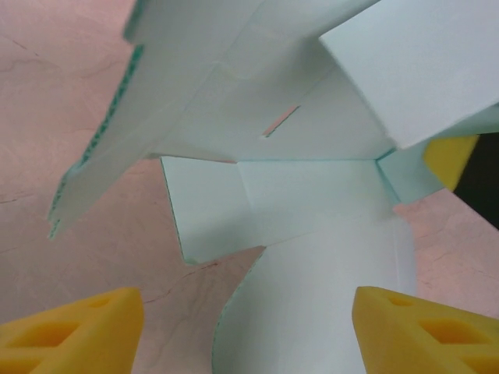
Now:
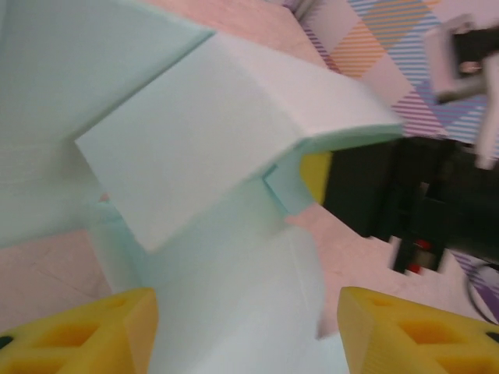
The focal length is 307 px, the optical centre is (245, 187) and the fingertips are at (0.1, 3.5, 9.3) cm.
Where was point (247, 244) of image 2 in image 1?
[352, 225]
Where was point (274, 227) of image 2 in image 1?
[381, 214]
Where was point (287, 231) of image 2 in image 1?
[393, 221]
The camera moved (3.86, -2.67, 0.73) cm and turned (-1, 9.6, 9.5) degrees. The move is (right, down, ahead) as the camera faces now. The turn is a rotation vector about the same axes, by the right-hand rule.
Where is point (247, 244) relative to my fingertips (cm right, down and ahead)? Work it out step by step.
Match in image 1: (352, 225)
Lens distortion: small
With the camera's turn undone = (352, 225) rotated by (1, -9.6, -9.5) degrees = (301, 205)
Parallax in x = 301 - 247 = 54 px
Pixels from centre = 301 - 245 = 56 px
Depth = (focal length · move right - pixels from centre · move ahead) / parallax = (307 · 3.86 - 56 · 0.73) / 54 = (1185.02 - 40.88) / 54 = 1144.14 / 54 = 21.2 cm
Right of the camera = (x - centre x) · depth / focal length = (247 - 245) · 21.2 / 307 = 0.1 cm
Down from the camera = (y - centre y) · depth / focal length = (244 - 187) · 21.2 / 307 = 3.9 cm
Offset = (right, down, depth) - fingertips = (0.1, 3.9, 21.2) - (0.1, 3.5, 9.3) = (0.0, 0.4, 11.9) cm
If I closed now, would that point be between the fingertips? no
